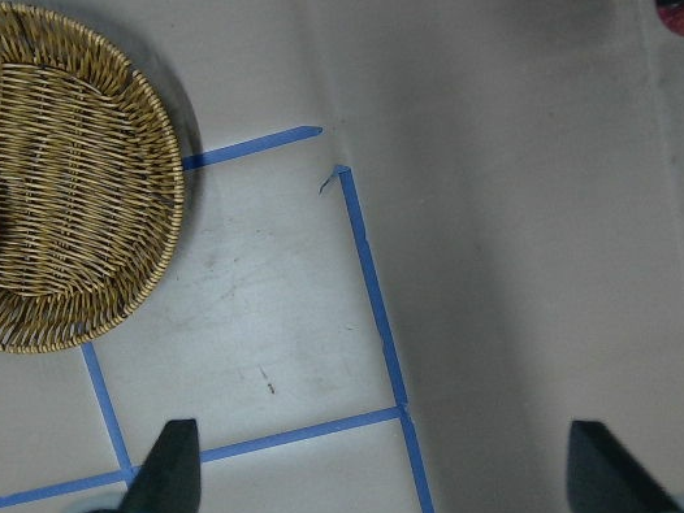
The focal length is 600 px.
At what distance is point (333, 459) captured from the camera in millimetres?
504

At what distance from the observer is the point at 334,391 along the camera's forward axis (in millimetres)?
493

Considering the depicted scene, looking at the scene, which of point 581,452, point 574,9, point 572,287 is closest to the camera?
point 581,452

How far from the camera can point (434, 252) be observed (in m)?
0.473

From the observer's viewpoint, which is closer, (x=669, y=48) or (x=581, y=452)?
(x=581, y=452)

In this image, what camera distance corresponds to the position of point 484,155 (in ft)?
1.507

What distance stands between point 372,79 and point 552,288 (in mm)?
215

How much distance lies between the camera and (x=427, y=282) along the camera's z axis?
477mm

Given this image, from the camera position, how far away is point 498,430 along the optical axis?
500mm

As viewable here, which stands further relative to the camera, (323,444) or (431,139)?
(323,444)

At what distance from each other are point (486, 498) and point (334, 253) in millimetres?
242

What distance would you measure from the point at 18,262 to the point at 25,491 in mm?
200

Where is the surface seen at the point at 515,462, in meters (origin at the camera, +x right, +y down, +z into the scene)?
(0.143, 0.170, 0.505)

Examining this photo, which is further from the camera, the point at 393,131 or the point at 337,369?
the point at 337,369

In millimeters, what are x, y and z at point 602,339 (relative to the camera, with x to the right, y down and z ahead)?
(207, 66, 486)

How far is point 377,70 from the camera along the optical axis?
448 mm

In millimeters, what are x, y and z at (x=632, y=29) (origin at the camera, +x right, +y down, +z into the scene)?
(214, -168, 443)

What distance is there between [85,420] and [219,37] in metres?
0.328

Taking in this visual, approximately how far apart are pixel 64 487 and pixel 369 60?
1.418 feet

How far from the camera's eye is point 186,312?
18.91 inches

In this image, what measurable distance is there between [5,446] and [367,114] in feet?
1.329

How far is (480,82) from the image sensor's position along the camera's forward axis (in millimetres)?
449

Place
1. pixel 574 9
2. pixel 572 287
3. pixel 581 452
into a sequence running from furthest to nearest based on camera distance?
pixel 572 287 → pixel 574 9 → pixel 581 452
